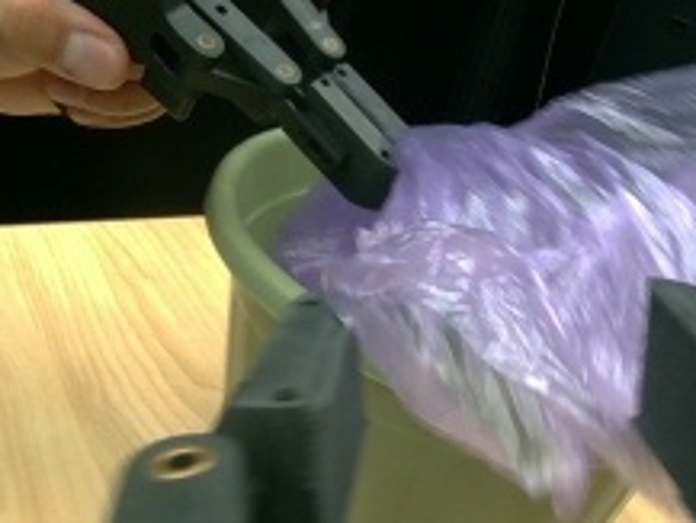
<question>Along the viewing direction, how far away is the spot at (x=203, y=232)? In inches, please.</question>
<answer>About 24.5 inches.</answer>
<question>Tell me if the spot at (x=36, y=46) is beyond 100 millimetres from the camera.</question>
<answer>Yes.</answer>
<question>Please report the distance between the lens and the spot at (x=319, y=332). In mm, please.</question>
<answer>It's roughly 89 millimetres from the lens.</answer>
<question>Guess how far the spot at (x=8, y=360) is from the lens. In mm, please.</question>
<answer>Its depth is about 439 millimetres.</answer>
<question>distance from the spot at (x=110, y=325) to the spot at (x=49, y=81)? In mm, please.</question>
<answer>Approximately 274 millimetres.</answer>
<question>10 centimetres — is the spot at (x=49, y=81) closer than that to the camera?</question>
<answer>No.</answer>
